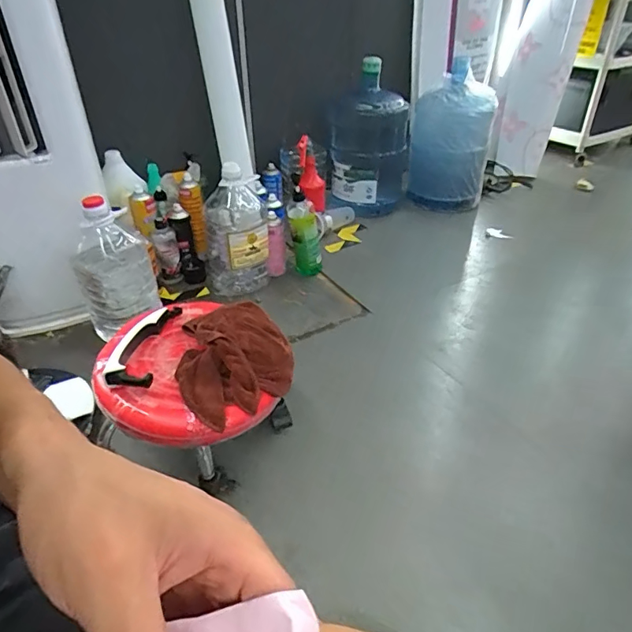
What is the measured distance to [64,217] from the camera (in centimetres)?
108.4

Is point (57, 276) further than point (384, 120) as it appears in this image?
No

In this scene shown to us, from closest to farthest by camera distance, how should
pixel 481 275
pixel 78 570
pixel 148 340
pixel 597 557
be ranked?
pixel 78 570 < pixel 597 557 < pixel 148 340 < pixel 481 275

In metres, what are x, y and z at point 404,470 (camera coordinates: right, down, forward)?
(0.156, 0.271, 0.848)

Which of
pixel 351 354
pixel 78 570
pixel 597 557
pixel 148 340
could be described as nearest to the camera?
pixel 78 570

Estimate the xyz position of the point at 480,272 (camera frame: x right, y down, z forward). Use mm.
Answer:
(471, -125, 1380)

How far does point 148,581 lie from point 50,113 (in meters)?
1.061

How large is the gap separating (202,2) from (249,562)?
4.477 feet

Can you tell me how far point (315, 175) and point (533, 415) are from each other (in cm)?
102.4

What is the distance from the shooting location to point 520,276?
4.482 ft

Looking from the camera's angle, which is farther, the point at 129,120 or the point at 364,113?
the point at 364,113

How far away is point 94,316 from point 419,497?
2.575 feet

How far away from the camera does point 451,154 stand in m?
1.675

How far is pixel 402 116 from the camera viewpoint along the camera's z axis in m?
1.583

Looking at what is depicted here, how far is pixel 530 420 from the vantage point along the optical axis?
90.3 centimetres

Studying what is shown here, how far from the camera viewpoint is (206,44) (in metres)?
1.237

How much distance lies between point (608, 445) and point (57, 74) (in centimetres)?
125.4

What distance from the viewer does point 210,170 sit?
144.9 centimetres

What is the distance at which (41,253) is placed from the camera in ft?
3.666

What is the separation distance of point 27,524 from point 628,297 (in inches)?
56.43

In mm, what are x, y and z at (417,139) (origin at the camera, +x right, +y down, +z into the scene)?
(380, -662, 1807)

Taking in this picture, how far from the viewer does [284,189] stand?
1685 mm
